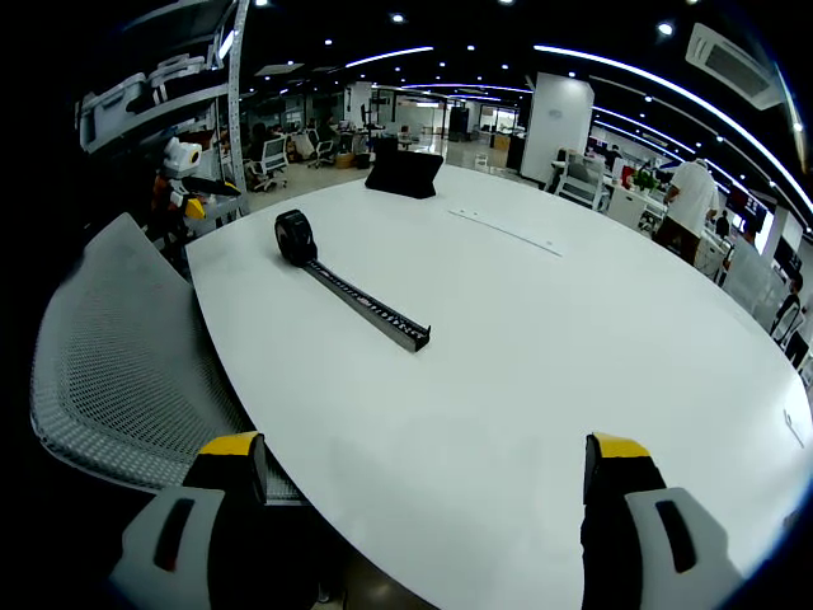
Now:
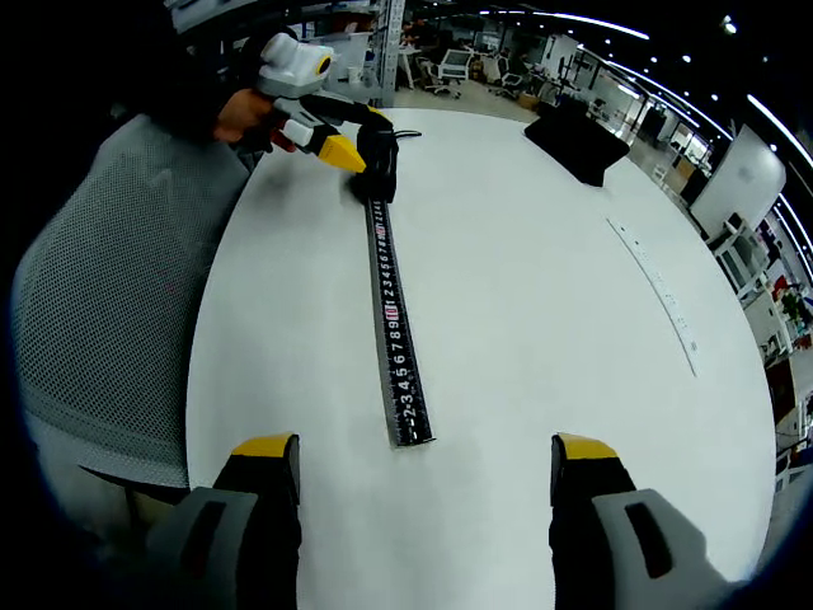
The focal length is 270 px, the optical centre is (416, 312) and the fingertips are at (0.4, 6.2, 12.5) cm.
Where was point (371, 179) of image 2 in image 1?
[301, 250]
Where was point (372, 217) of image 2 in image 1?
[314, 271]
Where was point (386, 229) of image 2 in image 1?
[330, 274]
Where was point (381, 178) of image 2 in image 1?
[305, 245]
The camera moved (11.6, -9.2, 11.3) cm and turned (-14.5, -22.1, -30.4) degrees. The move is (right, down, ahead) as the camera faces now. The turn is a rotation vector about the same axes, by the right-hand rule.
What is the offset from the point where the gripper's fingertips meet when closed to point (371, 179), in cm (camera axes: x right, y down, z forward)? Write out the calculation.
In image 1: (301, 250)
Lens distortion: small
Without the rotation = (301, 250) rotated by (14.5, 22.1, 30.4) degrees = (468, 154)
Disparity in x = 468 - 371 = 97 px
Pixels from centre = 468 - 416 = 52 px
Depth = (focal length · move right - pixels from centre · move ahead) / disparity = (270 · 11.6 - 52 · 11.3) / 97 = (3132 - 587.6) / 97 = 2544.4 / 97 = 26.2 cm
Right of the camera ≈ -4.9 cm
Down from the camera ≈ -14.2 cm
From the fingertips = (right, down, depth) - fingertips = (-4.9, -14.2, 26.2) - (0.4, 6.2, 12.5) = (-5.3, -20.4, 13.7) cm
If I closed now, would that point be between the fingertips? no
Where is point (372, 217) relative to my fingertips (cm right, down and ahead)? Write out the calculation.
In image 1: (314, 271)
Lens distortion: small
Without the rotation = (314, 271) rotated by (14.5, 22.1, 30.4) degrees = (469, 181)
Disparity in x = 469 - 372 = 97 px
Pixels from centre = 469 - 416 = 53 px
Depth = (focal length · move right - pixels from centre · move ahead) / disparity = (270 · 11.6 - 53 · 11.3) / 97 = (3132 - 598.9) / 97 = 2533.1 / 97 = 26.1 cm
Right of the camera ≈ -4.5 cm
Down from the camera ≈ -9.6 cm
From the fingertips = (right, down, depth) - fingertips = (-4.5, -9.6, 26.1) - (0.4, 6.2, 12.5) = (-4.9, -15.8, 13.6) cm
If I closed now, would that point be between the fingertips? no
